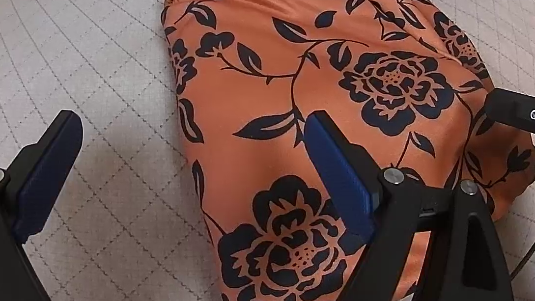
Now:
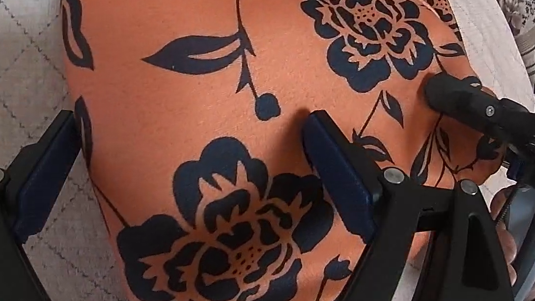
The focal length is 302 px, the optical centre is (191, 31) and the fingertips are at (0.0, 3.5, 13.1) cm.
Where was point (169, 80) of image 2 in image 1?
[249, 144]
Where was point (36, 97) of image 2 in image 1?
[161, 169]
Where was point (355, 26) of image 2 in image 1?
[383, 88]
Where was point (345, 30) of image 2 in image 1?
[374, 93]
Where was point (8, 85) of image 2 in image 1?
[139, 161]
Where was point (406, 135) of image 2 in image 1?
[437, 163]
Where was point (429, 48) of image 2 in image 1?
[449, 90]
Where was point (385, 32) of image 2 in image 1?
[409, 87]
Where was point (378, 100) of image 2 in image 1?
[408, 140]
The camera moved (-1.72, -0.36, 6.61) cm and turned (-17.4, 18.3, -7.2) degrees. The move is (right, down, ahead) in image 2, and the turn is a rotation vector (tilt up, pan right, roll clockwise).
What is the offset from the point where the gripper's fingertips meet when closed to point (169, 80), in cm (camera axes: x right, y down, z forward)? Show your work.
Same point in image 1: (249, 144)
Lens distortion: too large to triangulate
Depth by eye ~ 9.6 cm
Right of the camera = (x - centre x) * depth / focal length = (169 - 191) * 9.6 / 302 = -0.7 cm
Down from the camera = (y - centre y) * depth / focal length = (80 - 31) * 9.6 / 302 = 1.6 cm
From the fingertips = (right, down, depth) - fingertips = (-0.7, 1.6, 9.6) - (0.0, 3.5, 13.1) = (-0.7, -1.9, -3.5) cm
Would the fingertips close on that exact spot? no
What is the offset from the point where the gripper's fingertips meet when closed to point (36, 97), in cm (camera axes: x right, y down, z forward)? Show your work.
Same point in image 1: (161, 169)
Lens distortion: too large to triangulate
Depth by eye ~ 13.5 cm
Right of the camera ~ -7.8 cm
Down from the camera ~ 3.3 cm
From the fingertips = (right, down, depth) - fingertips = (-7.8, 3.3, 13.5) - (0.0, 3.5, 13.1) = (-7.8, -0.2, 0.4) cm
Would the fingertips close on that exact spot? no
